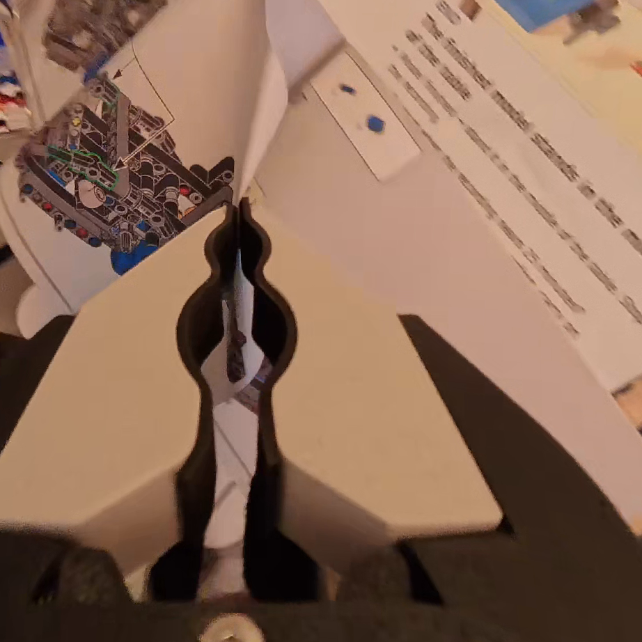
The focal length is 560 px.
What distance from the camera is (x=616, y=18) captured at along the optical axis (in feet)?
0.608

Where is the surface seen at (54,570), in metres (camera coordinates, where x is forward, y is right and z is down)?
(0.059, -0.029, 0.026)

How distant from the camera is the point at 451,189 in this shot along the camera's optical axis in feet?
0.627

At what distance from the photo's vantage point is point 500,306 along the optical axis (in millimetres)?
194

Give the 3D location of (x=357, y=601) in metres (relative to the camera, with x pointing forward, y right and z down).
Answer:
(0.061, 0.003, 0.027)

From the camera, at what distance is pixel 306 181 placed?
0.196m

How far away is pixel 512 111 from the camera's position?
19.5 centimetres

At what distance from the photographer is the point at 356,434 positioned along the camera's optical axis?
0.254 feet

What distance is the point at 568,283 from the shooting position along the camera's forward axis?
0.638 ft

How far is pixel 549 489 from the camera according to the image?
0.247 ft

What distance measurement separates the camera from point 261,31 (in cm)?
14.4
